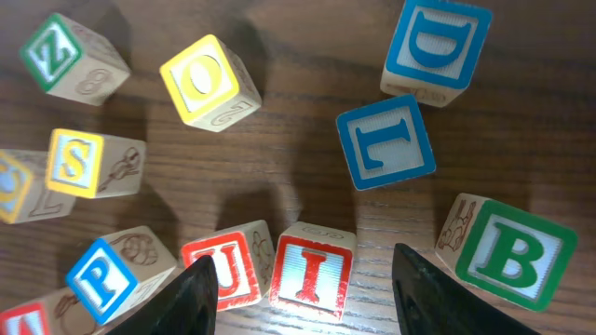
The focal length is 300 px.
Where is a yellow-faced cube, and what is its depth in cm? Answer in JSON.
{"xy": [96, 161], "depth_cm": 14.0}
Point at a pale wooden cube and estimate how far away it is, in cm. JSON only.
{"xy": [79, 70], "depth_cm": 14.8}
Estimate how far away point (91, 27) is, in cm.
17.9
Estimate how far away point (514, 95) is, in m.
0.130
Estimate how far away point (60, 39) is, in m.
0.147
